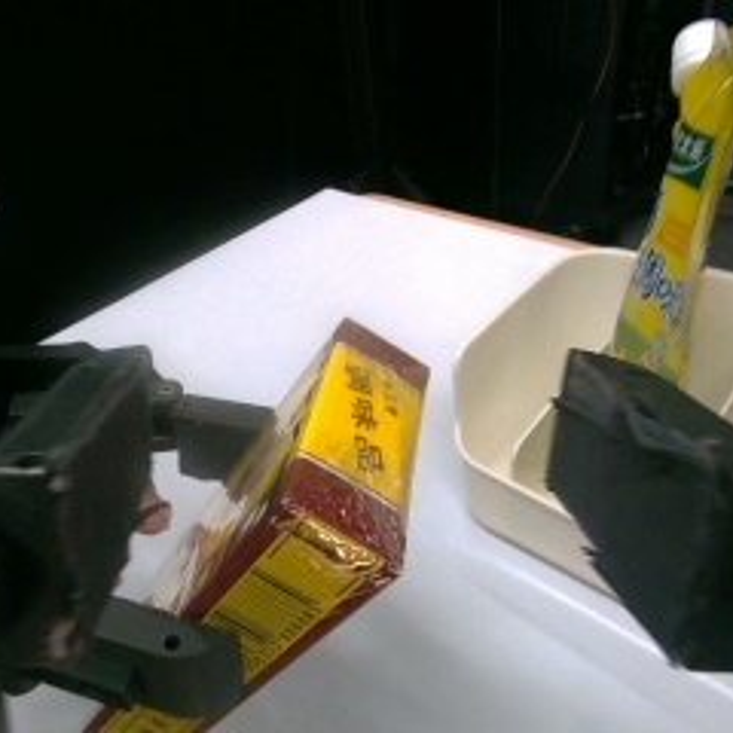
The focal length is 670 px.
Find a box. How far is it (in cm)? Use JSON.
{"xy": [288, 557], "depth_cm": 10.9}
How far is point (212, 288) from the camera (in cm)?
56.9
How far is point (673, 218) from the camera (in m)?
0.245
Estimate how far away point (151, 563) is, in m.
0.347
